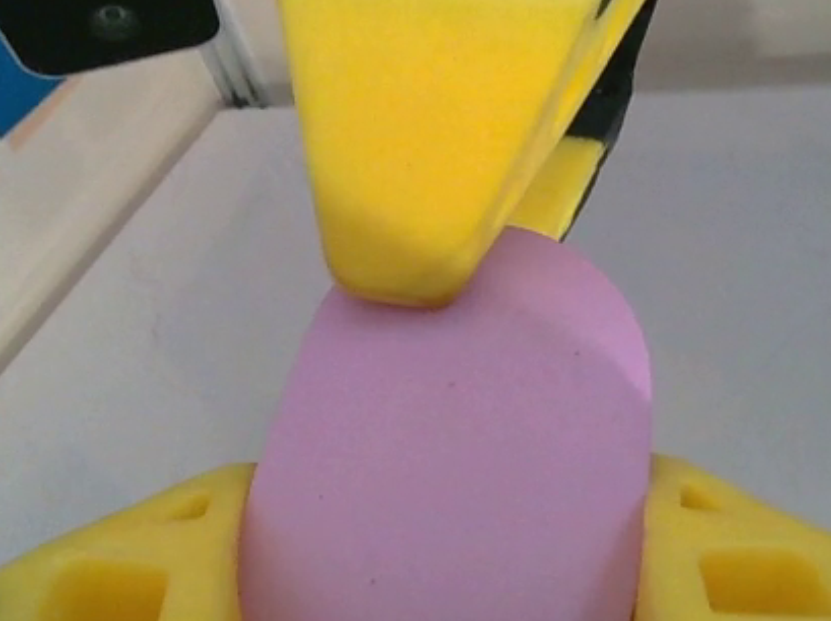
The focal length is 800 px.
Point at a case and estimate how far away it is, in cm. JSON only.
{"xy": [450, 504], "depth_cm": 7.7}
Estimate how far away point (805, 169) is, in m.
0.554
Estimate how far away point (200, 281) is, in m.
0.644
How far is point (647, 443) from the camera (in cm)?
8.1
